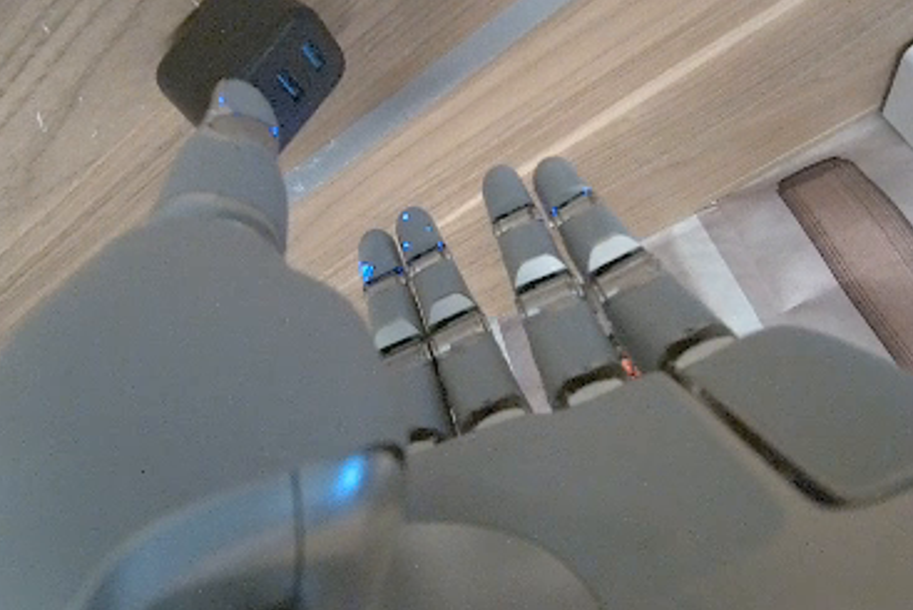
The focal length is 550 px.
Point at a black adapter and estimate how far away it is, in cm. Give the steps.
Position in the image: (252, 38)
Edges: (193, 14), (310, 115)
Size in the image = √((310 - 193)² + (115 - 14)²) = 155 px
Physical size ≈ 5.3 cm
Distance from the camera = focal length · physical size / size in the image = 550 · 5.3 / 155 = 18.8 cm
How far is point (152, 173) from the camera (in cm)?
26.2
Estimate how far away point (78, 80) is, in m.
0.217
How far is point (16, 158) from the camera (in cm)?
23.6
